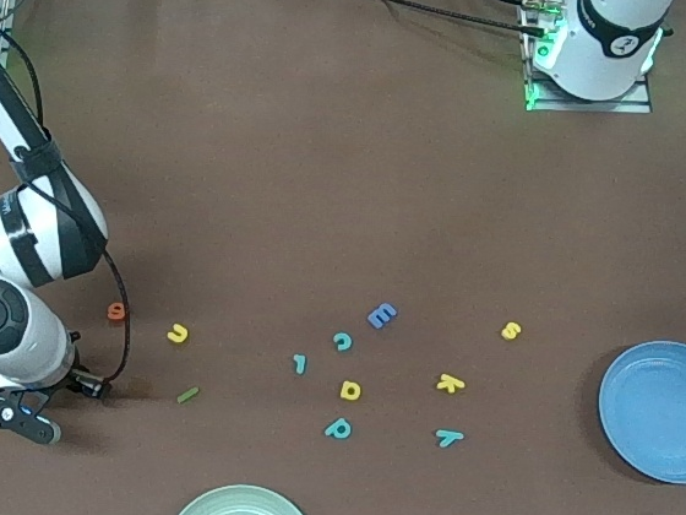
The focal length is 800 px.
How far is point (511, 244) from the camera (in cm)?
118.3
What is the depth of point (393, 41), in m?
1.294
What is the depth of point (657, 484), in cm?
106.2
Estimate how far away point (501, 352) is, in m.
1.127
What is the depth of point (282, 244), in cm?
118.5
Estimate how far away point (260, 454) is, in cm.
107.9
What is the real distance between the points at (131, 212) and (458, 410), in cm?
55.8
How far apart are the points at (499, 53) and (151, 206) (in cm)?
61.8
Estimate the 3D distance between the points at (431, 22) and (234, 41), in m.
0.326
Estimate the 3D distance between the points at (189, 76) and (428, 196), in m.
0.421
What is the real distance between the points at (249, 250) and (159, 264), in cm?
13.3
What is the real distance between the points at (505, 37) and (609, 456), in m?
0.696
